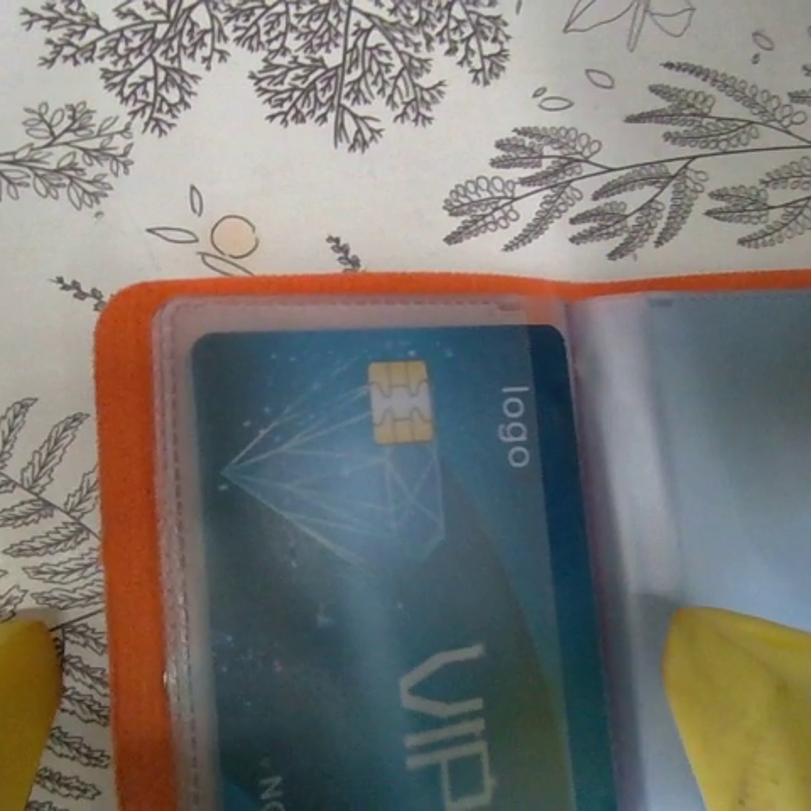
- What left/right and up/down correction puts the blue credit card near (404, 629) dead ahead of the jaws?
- right: 0.6 cm; up: 0.7 cm
